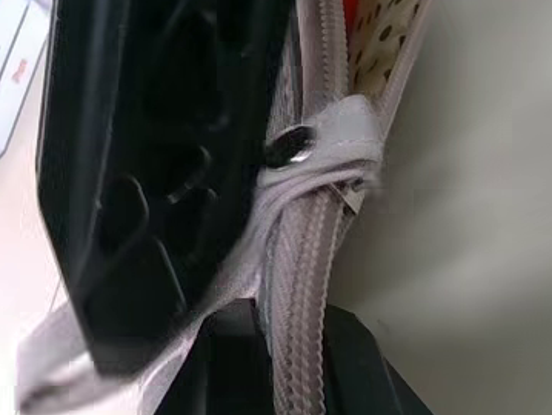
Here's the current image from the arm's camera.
Which is closer: the spot at (22, 111), the spot at (323, 391)? The spot at (323, 391)
How far is the spot at (22, 111) located from the spot at (449, 311) (millimeters)? Around 529 millimetres
Tell me how far into the scene the spot at (449, 311) sits, measured from the camera. (in millimeters) Around 128 millimetres
Depth of the spot at (346, 199) from the viewer (millimeters)? Around 75 millimetres
From the camera's viewpoint, is the spot at (159, 311) closer in than the spot at (2, 100)? Yes
What distance separates the spot at (303, 220) from the camera (millimeters)? Around 70 millimetres
